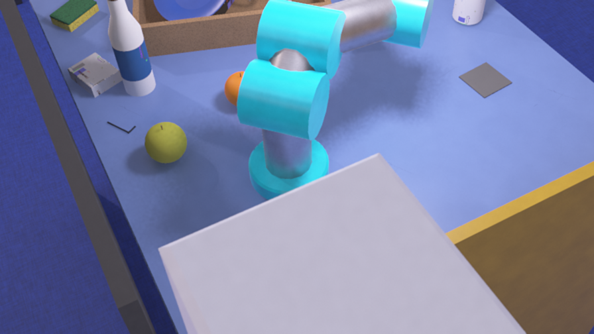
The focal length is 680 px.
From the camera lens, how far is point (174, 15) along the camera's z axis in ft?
4.65

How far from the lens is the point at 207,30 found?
136.9 cm

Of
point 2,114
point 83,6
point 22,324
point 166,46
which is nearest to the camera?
point 166,46

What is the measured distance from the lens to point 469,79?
1.32 metres

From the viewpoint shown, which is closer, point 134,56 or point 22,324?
point 134,56

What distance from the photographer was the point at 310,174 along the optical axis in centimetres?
113.9

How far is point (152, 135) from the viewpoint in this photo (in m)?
1.17

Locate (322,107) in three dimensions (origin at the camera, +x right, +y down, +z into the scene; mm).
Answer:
(40, -93, 1055)

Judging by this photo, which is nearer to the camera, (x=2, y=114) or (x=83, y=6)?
(x=83, y=6)

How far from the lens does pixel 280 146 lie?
107.4 cm

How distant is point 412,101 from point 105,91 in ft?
1.96

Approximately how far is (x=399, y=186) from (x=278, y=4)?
31.82 inches

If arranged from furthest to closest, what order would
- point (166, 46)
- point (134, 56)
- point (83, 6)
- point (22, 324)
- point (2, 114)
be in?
point (2, 114)
point (22, 324)
point (83, 6)
point (166, 46)
point (134, 56)

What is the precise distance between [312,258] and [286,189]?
868mm

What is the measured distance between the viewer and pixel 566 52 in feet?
7.91

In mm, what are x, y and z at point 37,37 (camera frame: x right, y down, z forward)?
(-982, -491, 2570)

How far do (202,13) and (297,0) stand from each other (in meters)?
0.23

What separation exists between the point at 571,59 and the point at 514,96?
1.25 metres

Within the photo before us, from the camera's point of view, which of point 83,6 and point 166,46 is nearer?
point 166,46

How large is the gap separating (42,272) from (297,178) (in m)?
1.08

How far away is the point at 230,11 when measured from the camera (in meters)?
1.48

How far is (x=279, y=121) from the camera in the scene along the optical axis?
1.01 metres

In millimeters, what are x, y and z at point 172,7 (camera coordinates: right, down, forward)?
(-262, -336, 1429)
